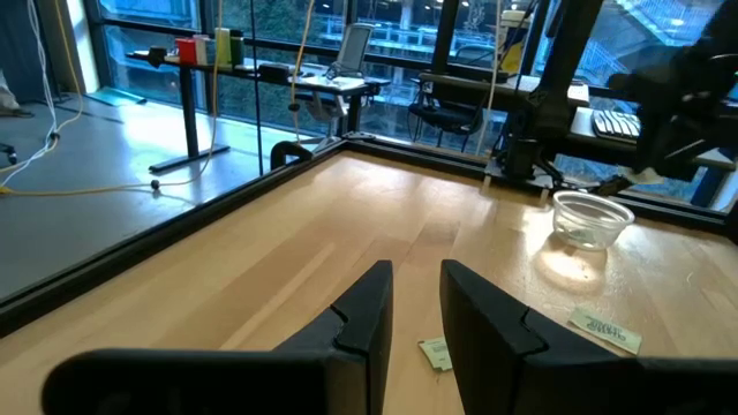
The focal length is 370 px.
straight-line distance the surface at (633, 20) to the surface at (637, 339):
2636 mm
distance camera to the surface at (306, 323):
327 mm
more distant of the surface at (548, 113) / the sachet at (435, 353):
the surface at (548, 113)
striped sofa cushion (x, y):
striped sofa cushion not found
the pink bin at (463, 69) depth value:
not in view
